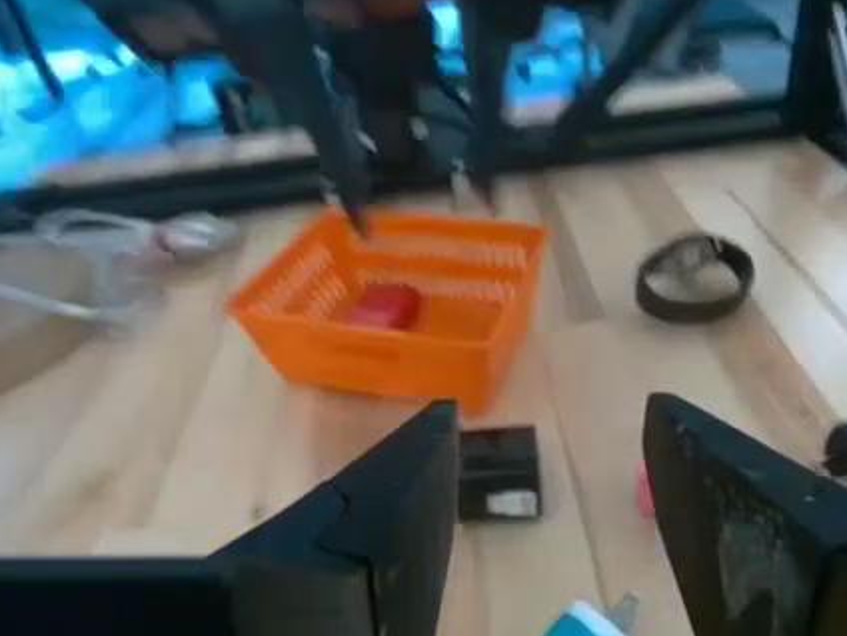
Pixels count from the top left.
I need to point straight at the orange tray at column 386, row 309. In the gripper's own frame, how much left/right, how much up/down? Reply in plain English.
The in-plane displacement from the gripper axis to the orange tray at column 386, row 309 amounts to 3.1 inches to the left and 3.0 inches down.
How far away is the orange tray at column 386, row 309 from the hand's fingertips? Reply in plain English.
From the end effector fingertips to the orange tray at column 386, row 309 it is 11.6 inches.
